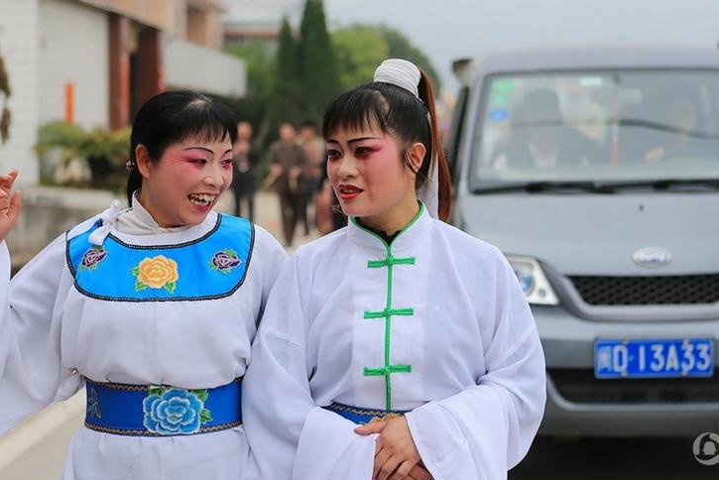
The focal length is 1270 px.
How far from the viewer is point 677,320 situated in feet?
18.1

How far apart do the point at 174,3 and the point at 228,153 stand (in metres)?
48.6

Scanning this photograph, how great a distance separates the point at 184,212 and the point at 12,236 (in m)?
12.8

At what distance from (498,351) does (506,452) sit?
233 millimetres

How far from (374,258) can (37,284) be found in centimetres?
87

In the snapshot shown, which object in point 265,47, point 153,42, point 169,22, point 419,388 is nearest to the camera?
point 419,388

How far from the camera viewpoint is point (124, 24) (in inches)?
934

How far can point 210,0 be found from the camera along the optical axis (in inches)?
2191

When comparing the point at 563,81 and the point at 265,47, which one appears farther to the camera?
the point at 265,47

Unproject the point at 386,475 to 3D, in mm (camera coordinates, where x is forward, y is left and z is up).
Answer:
(2837, -60, -525)

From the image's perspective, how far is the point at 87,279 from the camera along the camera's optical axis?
309 centimetres

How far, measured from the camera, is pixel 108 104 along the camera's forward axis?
2374 cm

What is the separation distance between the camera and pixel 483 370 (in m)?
2.98

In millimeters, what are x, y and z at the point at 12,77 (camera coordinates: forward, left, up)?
(18769, 5115, 2391)

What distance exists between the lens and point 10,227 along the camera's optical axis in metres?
3.15

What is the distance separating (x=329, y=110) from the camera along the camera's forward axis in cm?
301

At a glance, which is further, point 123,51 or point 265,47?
point 265,47

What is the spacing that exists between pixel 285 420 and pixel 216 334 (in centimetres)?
27

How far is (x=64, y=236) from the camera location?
3216mm

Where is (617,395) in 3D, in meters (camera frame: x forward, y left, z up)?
(5.53, -1.13, -0.68)

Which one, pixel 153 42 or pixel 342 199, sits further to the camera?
pixel 153 42

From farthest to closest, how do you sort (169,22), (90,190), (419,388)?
(169,22) → (90,190) → (419,388)

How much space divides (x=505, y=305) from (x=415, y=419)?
1.18ft
